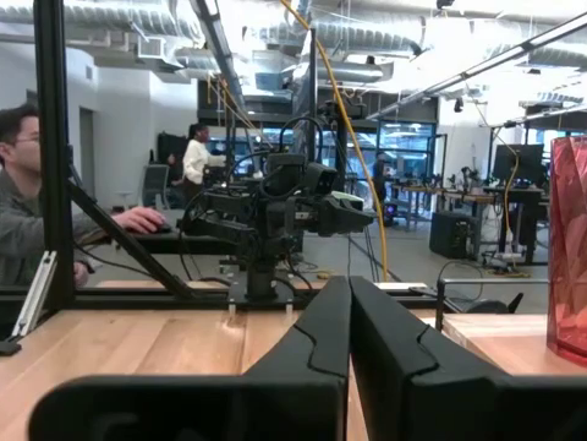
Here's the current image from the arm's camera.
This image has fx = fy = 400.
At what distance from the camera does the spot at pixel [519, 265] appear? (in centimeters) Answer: 429.7 cm
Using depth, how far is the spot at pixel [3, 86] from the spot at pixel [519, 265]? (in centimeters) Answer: 651.4 cm
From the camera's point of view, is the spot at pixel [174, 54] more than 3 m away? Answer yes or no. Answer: yes
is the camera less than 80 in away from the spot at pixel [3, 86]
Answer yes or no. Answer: no
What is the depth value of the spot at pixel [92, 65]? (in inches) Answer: 217.9 in
